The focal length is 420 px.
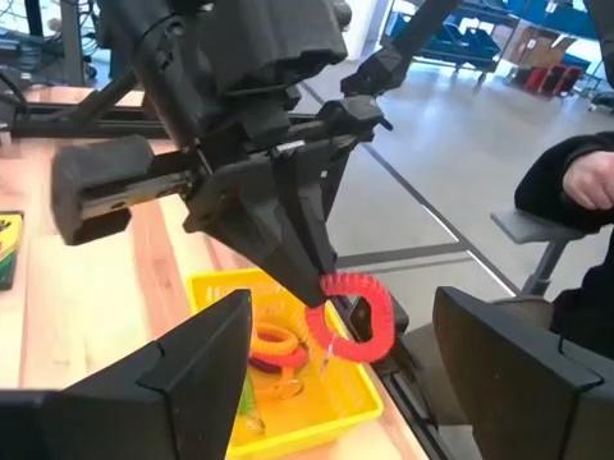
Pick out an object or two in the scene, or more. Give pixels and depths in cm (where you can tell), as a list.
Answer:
- basket (298,408): 32.6 cm
- red-orange spiral coil band (362,317)

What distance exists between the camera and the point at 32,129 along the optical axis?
559 mm

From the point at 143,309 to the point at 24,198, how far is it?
0.216 meters

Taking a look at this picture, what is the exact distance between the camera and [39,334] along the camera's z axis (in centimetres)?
33.3

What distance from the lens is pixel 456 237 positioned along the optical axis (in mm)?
2263

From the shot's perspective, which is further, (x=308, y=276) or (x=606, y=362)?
(x=308, y=276)

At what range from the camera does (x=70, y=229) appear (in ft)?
0.541

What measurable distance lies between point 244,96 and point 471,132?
402.3cm

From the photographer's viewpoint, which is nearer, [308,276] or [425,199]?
[308,276]

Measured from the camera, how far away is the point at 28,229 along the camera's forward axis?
42.5 centimetres

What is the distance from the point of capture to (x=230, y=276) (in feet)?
1.177

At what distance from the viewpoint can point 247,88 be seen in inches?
7.62

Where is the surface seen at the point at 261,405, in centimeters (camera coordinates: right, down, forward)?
(-3.5, 13.8, 32.2)

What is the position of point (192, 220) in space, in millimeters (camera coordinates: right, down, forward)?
(-57, -5, 207)

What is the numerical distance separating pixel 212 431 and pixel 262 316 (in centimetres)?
31.6

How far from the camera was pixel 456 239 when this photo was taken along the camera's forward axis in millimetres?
2238

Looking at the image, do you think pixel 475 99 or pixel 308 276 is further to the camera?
pixel 475 99

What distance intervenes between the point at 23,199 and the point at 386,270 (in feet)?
5.207
